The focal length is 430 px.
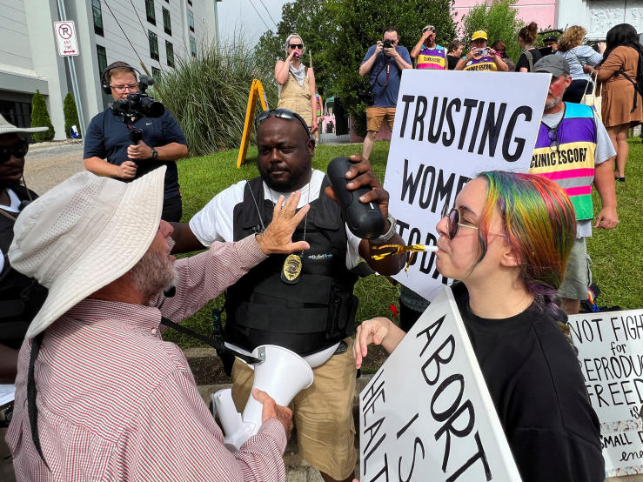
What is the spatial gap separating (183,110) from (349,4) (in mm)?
7273

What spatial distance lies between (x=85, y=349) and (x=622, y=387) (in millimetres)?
2920

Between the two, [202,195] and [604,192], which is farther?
[202,195]

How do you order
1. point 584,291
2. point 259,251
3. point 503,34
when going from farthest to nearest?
1. point 503,34
2. point 584,291
3. point 259,251

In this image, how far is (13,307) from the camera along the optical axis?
165 centimetres

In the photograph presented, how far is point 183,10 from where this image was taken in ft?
134

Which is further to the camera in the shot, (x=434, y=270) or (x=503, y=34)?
(x=503, y=34)

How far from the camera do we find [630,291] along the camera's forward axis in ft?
13.4

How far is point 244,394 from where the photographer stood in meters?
2.14

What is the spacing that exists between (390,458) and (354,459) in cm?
99

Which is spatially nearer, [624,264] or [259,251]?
[259,251]

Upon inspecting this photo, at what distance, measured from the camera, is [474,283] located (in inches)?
56.7

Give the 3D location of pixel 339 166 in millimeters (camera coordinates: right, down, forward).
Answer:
(74, -306, 1784)

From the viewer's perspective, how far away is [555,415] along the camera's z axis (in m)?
1.11

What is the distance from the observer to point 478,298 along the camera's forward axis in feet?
4.71

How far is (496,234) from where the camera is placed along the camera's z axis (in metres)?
1.35

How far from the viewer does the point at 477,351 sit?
4.51 ft

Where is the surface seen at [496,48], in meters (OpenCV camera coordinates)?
(3.72, -4.11, 9.31)

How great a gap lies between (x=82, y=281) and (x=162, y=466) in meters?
0.47

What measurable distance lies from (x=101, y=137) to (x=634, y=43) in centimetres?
737

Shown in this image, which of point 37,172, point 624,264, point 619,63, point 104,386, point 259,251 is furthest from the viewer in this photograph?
point 37,172

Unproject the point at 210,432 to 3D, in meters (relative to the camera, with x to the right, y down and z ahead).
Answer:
(-0.28, 0.47, 1.06)

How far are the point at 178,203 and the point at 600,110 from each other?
6.43 metres
